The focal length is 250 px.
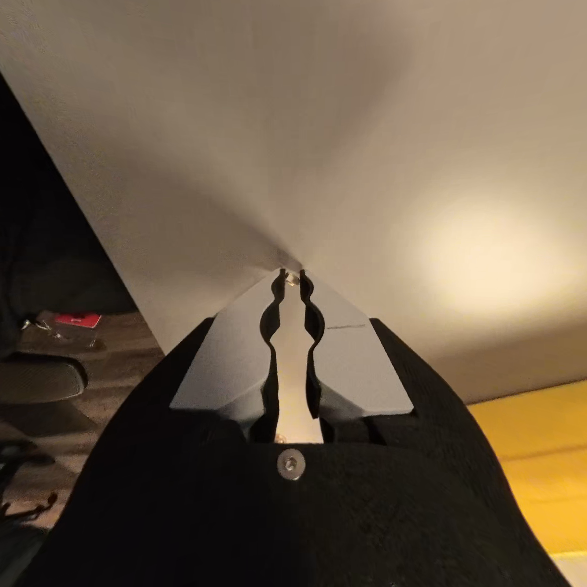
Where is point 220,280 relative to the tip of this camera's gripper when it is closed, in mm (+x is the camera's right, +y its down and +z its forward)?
(-47, 5, 7)

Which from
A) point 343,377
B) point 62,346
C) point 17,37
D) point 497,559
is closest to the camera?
point 497,559

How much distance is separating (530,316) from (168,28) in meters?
0.260

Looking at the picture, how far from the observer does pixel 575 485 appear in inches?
6.30

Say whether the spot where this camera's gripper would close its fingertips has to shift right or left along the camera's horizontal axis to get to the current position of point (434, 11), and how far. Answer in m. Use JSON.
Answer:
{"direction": "right", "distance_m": 0.054}

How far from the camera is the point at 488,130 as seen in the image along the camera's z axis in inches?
4.47

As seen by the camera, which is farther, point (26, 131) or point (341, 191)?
point (26, 131)

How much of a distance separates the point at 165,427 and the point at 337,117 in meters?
0.134

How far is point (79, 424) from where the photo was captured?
1.370 meters

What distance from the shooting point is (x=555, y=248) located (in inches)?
5.72

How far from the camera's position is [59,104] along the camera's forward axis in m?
0.109

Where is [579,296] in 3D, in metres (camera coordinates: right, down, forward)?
(0.191, 0.002, 0.164)

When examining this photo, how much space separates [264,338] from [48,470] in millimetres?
2886

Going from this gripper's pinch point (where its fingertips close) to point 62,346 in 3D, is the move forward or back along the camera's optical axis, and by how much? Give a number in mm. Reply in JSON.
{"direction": "forward", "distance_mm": 994}

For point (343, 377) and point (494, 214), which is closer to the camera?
point (343, 377)

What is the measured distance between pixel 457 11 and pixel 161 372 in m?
0.166

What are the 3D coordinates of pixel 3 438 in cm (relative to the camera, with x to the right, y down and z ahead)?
(-194.7, 97.3, 165.6)

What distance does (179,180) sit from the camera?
12.7cm

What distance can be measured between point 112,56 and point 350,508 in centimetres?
16.9

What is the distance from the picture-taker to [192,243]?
146 millimetres

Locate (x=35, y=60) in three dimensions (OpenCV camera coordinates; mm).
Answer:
(-106, -96, 101)

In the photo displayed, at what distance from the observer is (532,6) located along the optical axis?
9.2cm

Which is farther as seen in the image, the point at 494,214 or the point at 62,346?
the point at 62,346

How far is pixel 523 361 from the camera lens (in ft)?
0.656

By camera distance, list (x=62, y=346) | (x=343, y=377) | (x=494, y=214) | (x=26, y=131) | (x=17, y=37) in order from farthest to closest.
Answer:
(x=62, y=346) → (x=26, y=131) → (x=494, y=214) → (x=17, y=37) → (x=343, y=377)

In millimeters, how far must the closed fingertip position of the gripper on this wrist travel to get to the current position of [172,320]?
98

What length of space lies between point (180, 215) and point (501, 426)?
289 millimetres
